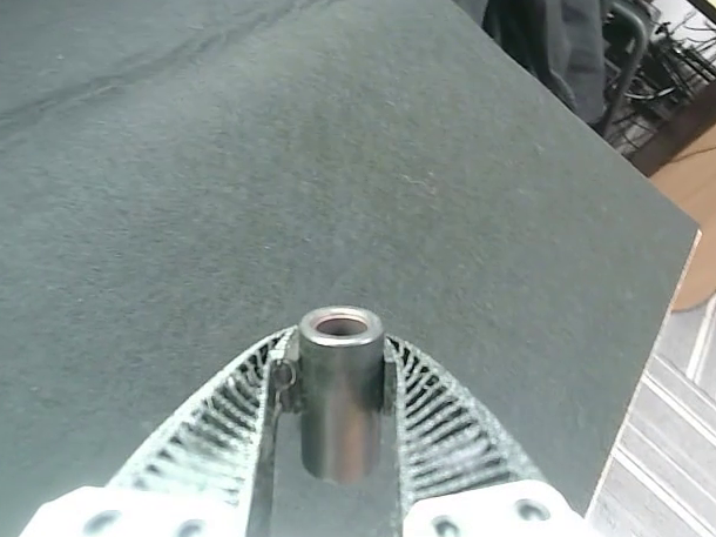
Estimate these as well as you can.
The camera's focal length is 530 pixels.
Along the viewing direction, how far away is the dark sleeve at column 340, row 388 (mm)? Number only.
119
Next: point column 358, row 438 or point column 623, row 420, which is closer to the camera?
point column 358, row 438
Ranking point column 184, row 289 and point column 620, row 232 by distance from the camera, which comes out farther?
point column 620, row 232
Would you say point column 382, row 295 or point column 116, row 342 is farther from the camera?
point column 382, row 295
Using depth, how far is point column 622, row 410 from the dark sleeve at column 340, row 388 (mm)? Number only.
222
